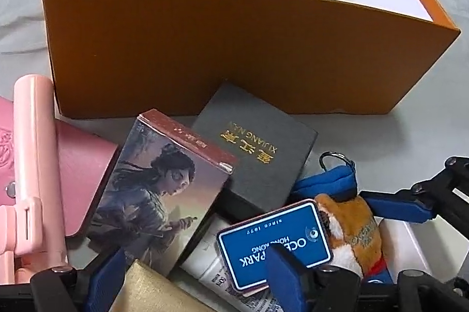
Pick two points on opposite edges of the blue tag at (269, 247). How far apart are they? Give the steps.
Actual span ≈ 5.9 cm
Edges: (226, 263), (323, 228)
Span in the image = √((323 - 226)² + (263 - 228)²) = 103 px
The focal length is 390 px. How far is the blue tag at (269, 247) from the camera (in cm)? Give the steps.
Depth = focal length × actual span / span in the image = 390 × 5.9 / 103 = 22.3 cm
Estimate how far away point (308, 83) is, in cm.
27.7
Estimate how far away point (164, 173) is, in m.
0.20
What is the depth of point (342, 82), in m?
0.28
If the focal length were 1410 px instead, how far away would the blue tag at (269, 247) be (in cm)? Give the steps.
Depth = focal length × actual span / span in the image = 1410 × 5.9 / 103 = 80.8 cm
